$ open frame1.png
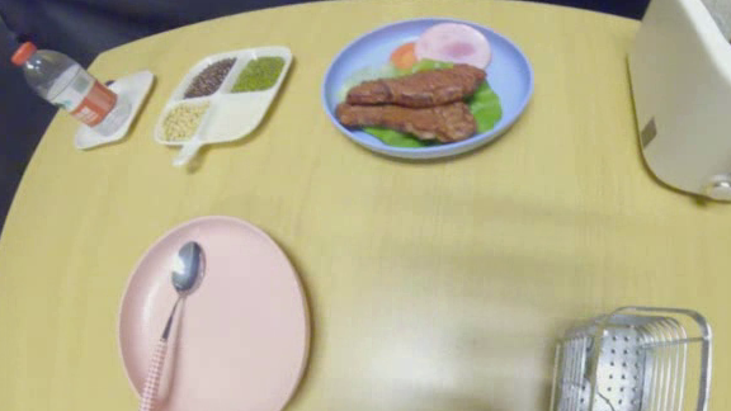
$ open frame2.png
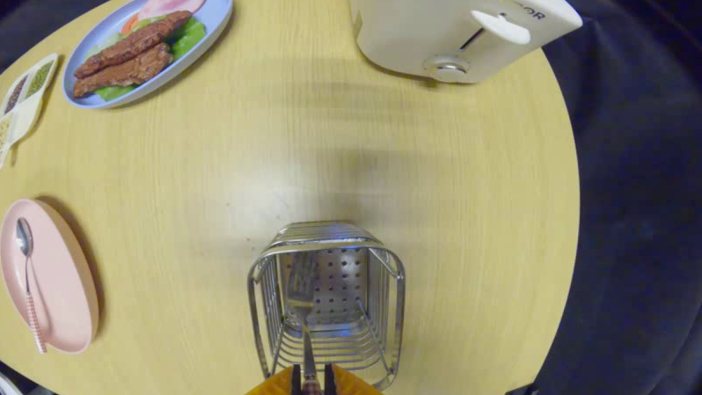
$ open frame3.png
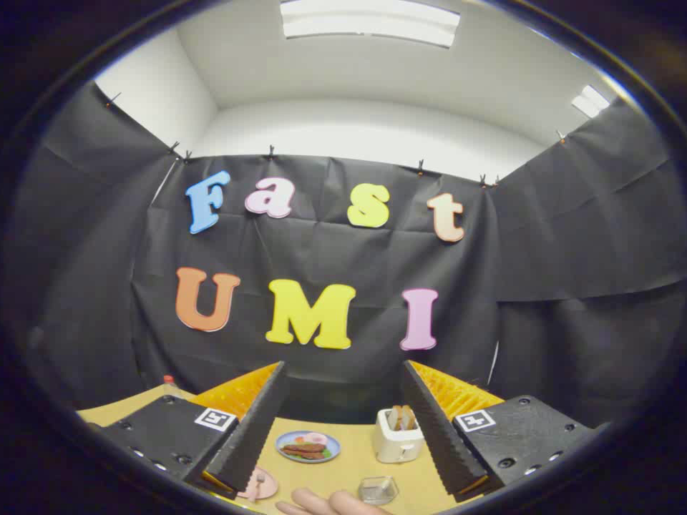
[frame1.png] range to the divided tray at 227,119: 43.8 centimeters
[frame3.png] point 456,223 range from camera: 102.6 centimeters
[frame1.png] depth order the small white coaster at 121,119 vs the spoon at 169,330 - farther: The small white coaster
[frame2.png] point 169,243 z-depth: 21.4 centimeters
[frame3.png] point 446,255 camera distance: 97.8 centimeters
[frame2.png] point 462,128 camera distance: 23.9 centimeters
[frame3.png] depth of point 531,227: 70.2 centimeters
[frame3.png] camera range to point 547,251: 59.7 centimeters
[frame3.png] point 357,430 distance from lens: 62.3 centimeters
